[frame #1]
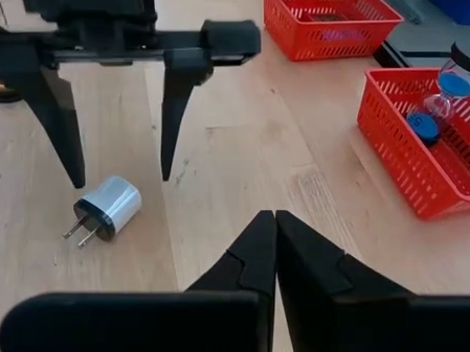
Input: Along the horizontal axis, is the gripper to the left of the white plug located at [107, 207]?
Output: Nope.
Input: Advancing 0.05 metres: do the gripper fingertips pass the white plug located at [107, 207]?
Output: Nope.
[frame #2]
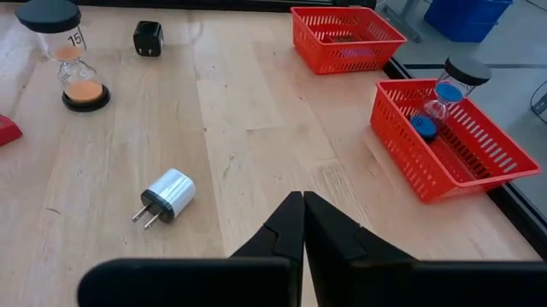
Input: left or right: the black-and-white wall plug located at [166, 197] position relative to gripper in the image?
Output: Left.
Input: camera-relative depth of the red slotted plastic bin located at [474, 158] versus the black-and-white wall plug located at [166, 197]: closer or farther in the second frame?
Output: Farther.
